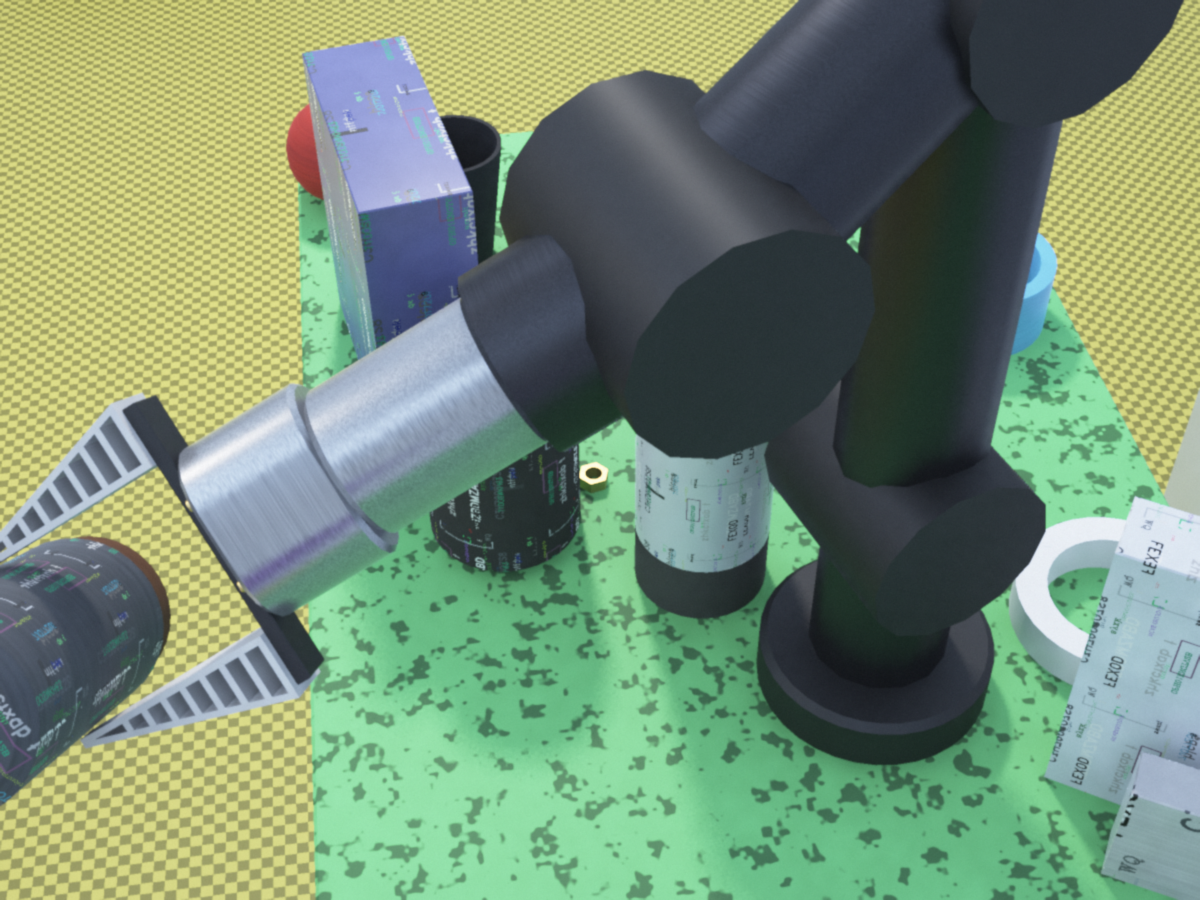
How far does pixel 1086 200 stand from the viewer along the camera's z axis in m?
2.405

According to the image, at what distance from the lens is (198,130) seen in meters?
2.547

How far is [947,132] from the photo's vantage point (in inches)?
23.29

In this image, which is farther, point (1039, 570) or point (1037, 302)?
point (1037, 302)

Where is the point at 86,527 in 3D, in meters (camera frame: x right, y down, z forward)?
(-0.605, 0.091, 1.966)

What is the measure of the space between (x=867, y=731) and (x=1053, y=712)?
4.59 inches

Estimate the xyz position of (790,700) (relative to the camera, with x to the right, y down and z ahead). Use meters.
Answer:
(0.099, 0.130, 0.867)

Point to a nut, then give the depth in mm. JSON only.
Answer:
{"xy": [593, 472], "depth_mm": 1020}

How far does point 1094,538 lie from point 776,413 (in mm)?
434

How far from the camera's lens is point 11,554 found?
2.006 feet

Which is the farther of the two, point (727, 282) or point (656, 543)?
point (656, 543)

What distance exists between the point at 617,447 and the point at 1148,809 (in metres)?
0.396

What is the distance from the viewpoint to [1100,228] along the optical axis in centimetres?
235.8

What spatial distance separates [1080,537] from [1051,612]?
0.061m

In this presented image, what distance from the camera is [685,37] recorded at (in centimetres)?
272.6

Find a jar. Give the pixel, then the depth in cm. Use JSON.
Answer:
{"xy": [71, 646], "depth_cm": 59.1}

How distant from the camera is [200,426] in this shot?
2086 mm

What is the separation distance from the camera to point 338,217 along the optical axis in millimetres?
1008

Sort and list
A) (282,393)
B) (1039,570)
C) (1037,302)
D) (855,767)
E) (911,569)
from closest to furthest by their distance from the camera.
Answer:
(282,393), (911,569), (855,767), (1039,570), (1037,302)
